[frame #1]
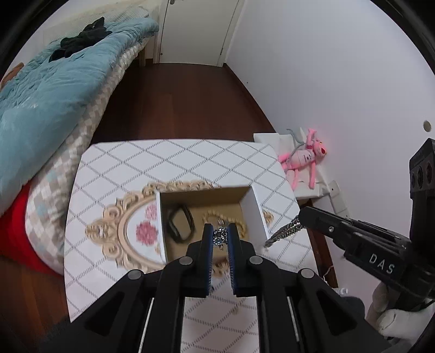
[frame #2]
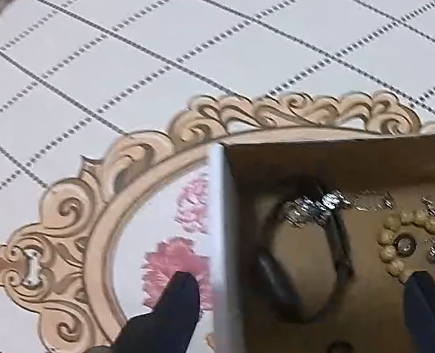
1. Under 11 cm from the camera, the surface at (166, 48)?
No.
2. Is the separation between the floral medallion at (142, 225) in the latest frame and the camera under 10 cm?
No.
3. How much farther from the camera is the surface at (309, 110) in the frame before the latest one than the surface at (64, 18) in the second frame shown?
54.2 cm.
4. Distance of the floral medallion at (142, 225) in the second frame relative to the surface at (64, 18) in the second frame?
18.5 cm.
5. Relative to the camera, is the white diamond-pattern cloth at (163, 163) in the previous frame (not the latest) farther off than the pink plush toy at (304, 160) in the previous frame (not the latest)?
No.
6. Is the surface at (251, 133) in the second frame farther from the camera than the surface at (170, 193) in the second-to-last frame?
No.
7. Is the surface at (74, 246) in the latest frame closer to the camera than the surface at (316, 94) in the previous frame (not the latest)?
Yes.
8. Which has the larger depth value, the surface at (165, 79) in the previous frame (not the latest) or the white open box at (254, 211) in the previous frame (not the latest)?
The surface at (165, 79) in the previous frame (not the latest).
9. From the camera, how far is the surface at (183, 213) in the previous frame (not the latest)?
32.8 cm.
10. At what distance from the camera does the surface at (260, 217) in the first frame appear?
29.0 cm.
